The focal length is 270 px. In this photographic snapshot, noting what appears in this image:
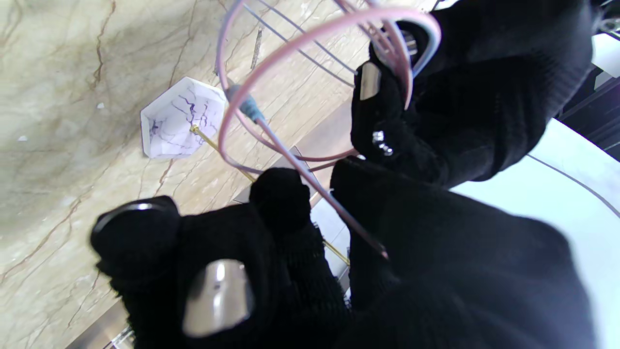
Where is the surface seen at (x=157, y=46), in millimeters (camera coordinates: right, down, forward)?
(-119, -100, 204)

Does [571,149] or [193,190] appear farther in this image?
[571,149]

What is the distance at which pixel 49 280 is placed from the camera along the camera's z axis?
0.899ft

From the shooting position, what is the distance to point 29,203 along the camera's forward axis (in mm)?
203

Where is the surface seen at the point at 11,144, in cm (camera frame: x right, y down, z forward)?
(-19.3, -1.9, 16.7)

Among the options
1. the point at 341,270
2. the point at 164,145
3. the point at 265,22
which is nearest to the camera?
the point at 164,145

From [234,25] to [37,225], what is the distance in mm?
247

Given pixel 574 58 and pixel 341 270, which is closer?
pixel 574 58

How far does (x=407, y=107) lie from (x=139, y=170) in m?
0.28

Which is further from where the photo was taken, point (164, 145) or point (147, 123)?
point (164, 145)

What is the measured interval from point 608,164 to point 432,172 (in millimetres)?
1445

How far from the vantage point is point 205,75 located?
10.40 inches

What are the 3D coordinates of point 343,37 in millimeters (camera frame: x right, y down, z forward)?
(59, -241, 462)

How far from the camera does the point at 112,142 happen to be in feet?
0.75

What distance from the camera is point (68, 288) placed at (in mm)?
307

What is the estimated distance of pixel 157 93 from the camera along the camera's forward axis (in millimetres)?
232

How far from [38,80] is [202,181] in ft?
0.81

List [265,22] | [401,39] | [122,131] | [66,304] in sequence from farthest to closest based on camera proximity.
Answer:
[66,304]
[265,22]
[122,131]
[401,39]

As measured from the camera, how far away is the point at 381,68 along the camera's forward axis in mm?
99

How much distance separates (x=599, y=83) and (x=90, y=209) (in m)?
5.57

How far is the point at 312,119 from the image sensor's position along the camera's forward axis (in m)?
0.62

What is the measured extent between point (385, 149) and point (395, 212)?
0.03 m

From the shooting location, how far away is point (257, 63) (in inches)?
12.55
